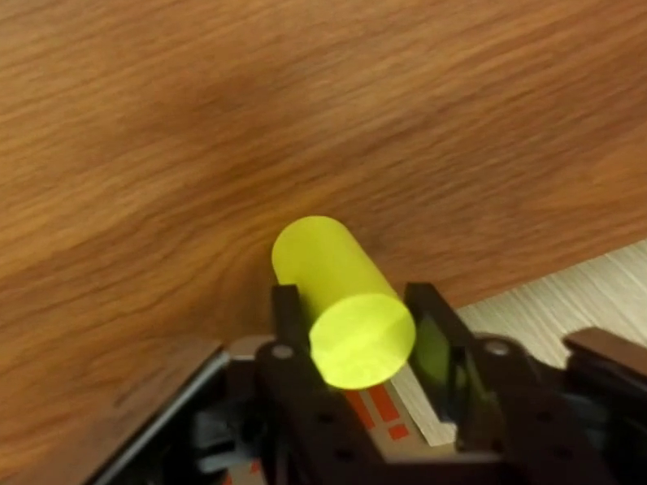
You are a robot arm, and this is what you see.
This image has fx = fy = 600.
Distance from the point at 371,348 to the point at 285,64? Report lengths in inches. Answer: 3.5 inches
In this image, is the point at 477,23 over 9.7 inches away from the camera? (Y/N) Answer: N
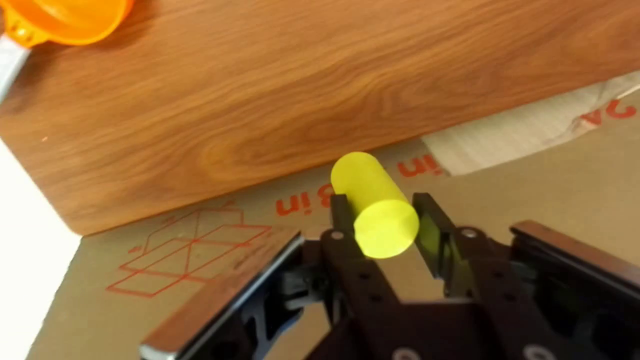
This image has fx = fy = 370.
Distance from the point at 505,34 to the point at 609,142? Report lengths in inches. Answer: 4.8 inches
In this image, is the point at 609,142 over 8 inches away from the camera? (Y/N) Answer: Y
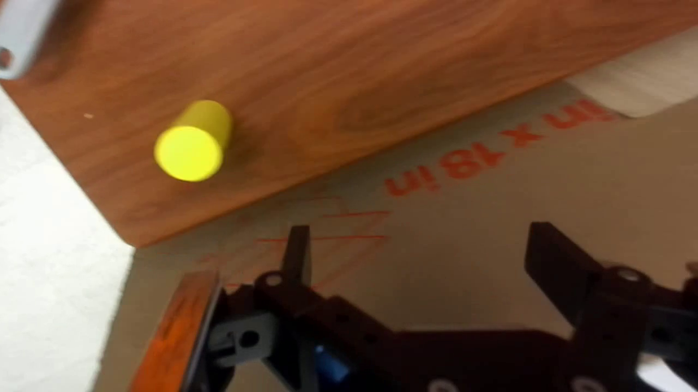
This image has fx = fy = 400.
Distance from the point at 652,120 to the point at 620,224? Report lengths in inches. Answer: 3.7 inches
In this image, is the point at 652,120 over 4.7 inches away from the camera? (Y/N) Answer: Y
